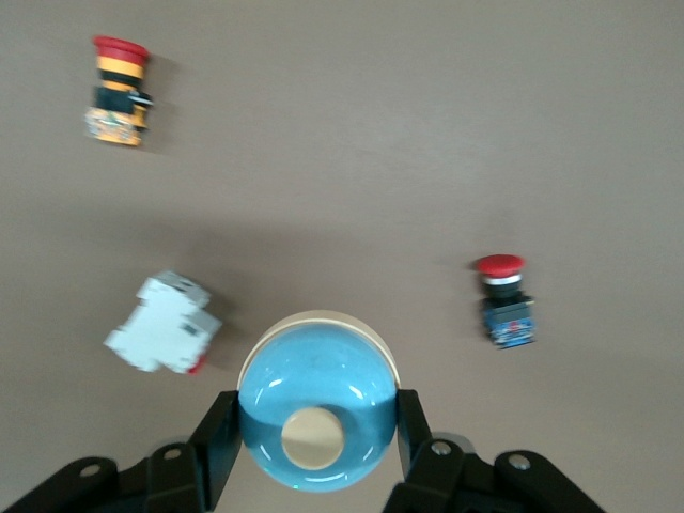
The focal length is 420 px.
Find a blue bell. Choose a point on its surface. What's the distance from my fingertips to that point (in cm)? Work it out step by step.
Where the fingertips would meet: pixel (317, 408), depth ≈ 16.4 cm
Blue bell: pixel (317, 416), depth ≈ 13.2 cm
Ahead = object depth − fingertip depth = 13.2 − 16.4 = -3.2 cm
Right of the fingertips ≈ 0.2 cm
Down from the fingertips ≈ -0.9 cm
Straight-line distance = √(ahead² + right² + down²) = √((-3.2)² + 0.2² + (-0.9)²) = 3.3 cm
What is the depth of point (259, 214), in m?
0.364
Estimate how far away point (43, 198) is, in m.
0.357
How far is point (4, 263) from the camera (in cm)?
36.6
